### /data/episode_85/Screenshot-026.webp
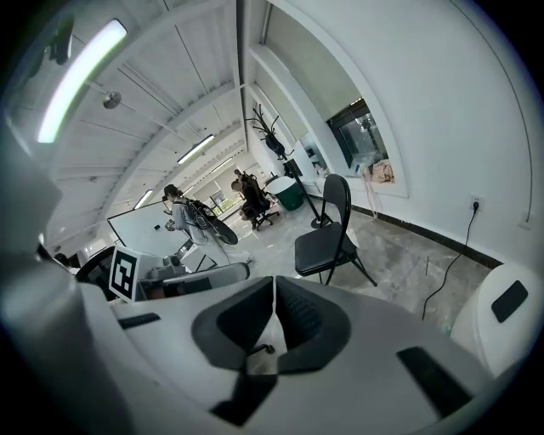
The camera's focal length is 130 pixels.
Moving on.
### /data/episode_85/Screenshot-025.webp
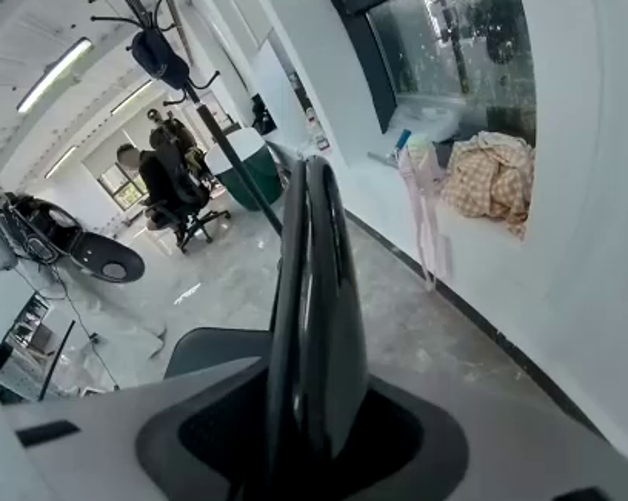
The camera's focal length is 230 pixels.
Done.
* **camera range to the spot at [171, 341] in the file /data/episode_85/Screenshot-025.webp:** 1.40 meters
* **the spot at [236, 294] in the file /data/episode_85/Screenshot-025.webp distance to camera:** 1.47 meters
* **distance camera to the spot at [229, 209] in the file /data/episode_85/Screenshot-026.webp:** 4.53 meters
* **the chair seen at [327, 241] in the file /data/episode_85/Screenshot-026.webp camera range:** 0.86 meters
